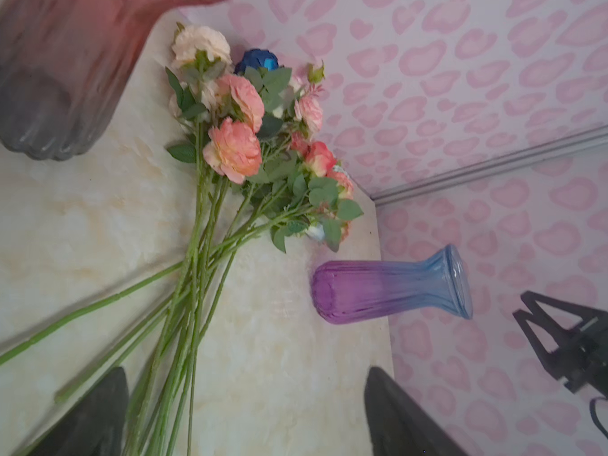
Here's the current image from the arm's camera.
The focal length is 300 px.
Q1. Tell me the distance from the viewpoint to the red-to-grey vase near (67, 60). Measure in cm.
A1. 15.0

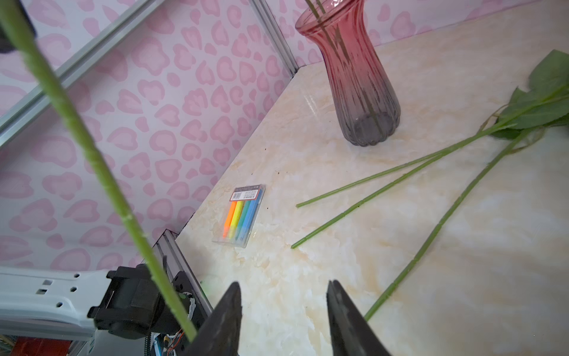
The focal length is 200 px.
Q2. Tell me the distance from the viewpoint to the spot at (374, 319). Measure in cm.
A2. 22.9

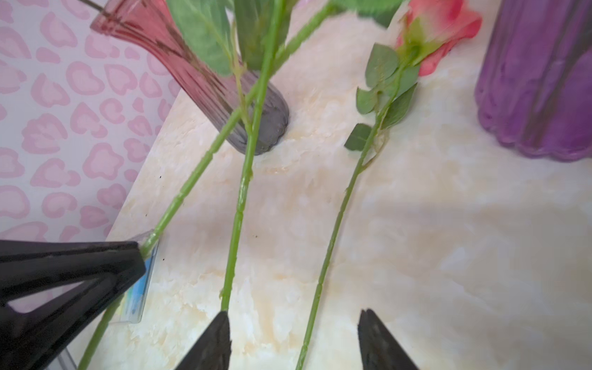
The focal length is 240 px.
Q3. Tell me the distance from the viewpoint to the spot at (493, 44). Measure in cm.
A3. 15.9

